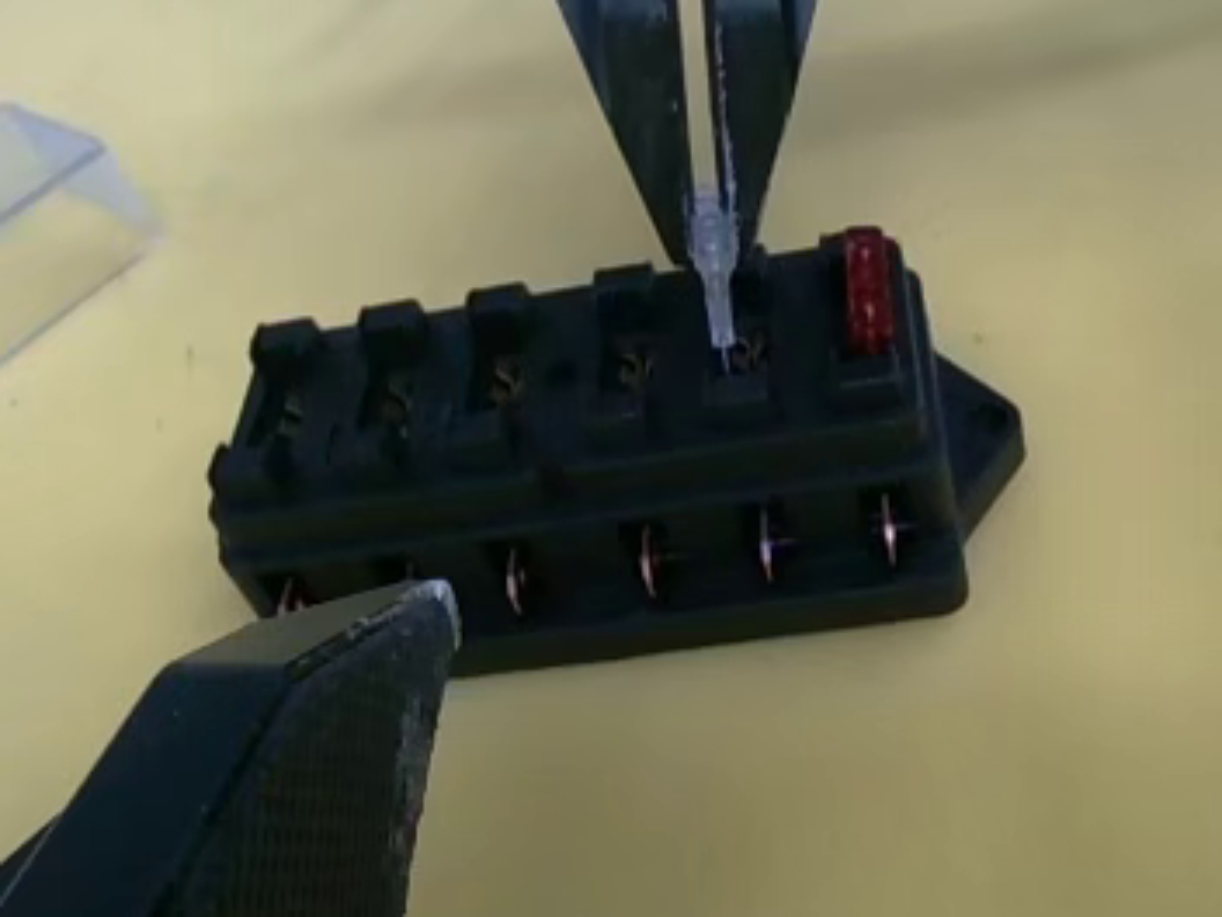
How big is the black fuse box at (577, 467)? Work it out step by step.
Real size ~ 10.0 cm
Edge pixels: (213, 520), (1007, 406)
Size in pixels = sqrt((1007 - 213)**2 + (520 - 406)**2) = 802 px
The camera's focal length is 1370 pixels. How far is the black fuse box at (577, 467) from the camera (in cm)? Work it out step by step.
Distance from the camera = focal length * real size / size in pixels = 1370 * 10.0 / 802 = 17.1 cm
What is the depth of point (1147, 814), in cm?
14.0
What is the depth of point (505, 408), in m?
0.16
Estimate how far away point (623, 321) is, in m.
0.17
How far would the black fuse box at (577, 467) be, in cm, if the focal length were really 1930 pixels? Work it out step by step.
Distance from the camera = focal length * real size / size in pixels = 1930 * 10.0 / 802 = 24.1 cm
